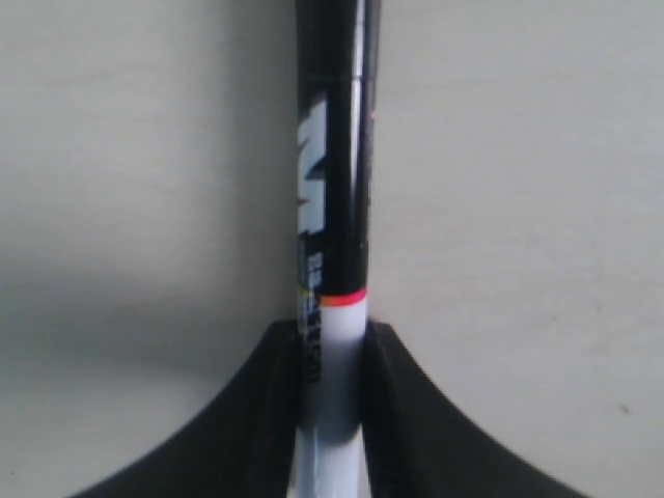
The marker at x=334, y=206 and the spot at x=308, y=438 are 51 millimetres apart.
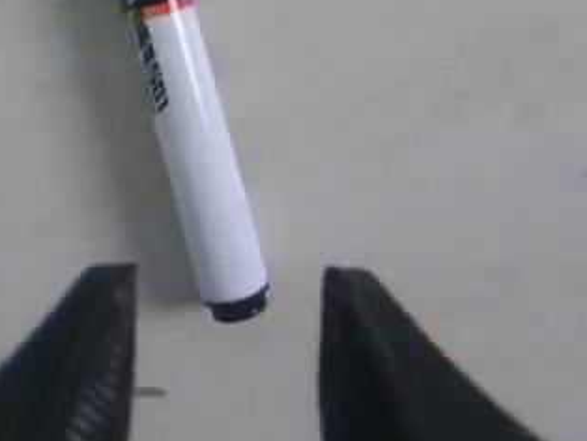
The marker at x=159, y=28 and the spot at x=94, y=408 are 106 millimetres apart.
